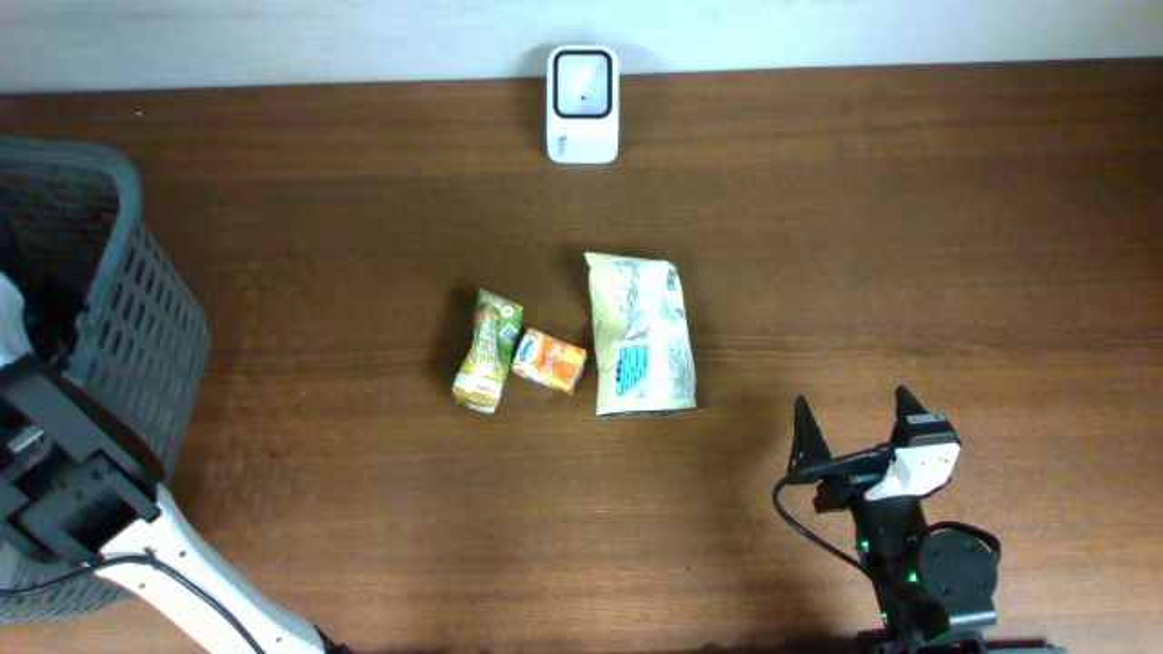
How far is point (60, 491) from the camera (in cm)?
55.3
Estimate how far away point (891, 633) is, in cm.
70.4
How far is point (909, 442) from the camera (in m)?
0.77
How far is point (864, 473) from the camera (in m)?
0.70
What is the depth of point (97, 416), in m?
0.56
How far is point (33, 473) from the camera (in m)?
0.56
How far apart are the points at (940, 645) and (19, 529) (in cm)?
69.5
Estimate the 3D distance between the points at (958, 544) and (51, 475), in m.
0.64
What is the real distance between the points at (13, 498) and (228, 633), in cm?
18.0
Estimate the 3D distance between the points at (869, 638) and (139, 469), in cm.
58.9
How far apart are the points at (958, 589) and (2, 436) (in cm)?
67.2
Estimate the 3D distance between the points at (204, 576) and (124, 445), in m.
0.12
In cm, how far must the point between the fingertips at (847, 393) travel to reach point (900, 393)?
4.8
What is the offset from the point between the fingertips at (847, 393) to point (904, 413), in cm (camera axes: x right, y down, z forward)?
5.3, 1.9, 0.1
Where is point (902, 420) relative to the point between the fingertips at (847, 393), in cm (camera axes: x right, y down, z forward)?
5.1, 2.5, 0.1
